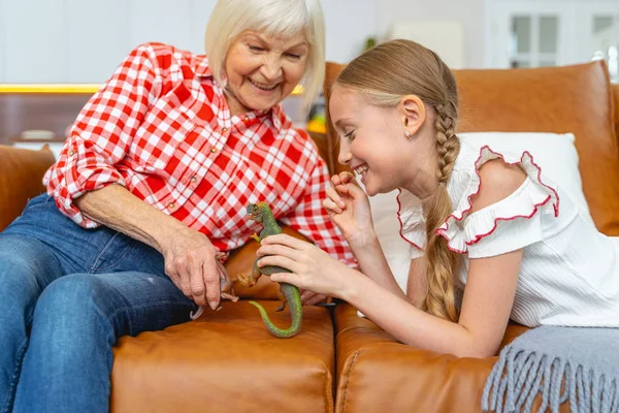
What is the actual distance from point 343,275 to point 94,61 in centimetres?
429

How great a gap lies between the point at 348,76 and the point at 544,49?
19.0 ft

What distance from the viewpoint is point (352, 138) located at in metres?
1.18

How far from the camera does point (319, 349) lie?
1032mm

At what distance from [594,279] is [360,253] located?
425mm

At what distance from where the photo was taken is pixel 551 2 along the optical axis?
20.7 ft

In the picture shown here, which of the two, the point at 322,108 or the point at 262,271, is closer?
the point at 262,271

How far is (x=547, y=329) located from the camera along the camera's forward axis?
1118 millimetres

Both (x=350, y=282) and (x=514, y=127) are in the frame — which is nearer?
(x=350, y=282)

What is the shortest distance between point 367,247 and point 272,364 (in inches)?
16.3

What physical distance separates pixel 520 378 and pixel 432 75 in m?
0.53

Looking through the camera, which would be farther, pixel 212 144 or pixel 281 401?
pixel 212 144

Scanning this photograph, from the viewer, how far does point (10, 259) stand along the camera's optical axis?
3.62 feet

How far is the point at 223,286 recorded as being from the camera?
1188 mm

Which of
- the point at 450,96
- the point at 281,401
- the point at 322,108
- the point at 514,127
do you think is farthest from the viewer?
the point at 322,108

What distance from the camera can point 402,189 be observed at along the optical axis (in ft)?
4.54

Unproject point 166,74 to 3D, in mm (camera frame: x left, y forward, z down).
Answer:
(314, 1471, -289)

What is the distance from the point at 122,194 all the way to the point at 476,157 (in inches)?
26.1

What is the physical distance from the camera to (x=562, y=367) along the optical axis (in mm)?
931

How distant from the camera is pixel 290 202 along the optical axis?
1523 millimetres

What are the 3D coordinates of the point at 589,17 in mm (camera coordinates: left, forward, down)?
(-2631, 6289, -1778)

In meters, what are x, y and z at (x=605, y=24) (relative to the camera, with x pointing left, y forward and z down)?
(-2.80, 6.34, -1.72)

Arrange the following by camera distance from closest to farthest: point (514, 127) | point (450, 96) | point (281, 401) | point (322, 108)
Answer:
point (281, 401), point (450, 96), point (514, 127), point (322, 108)
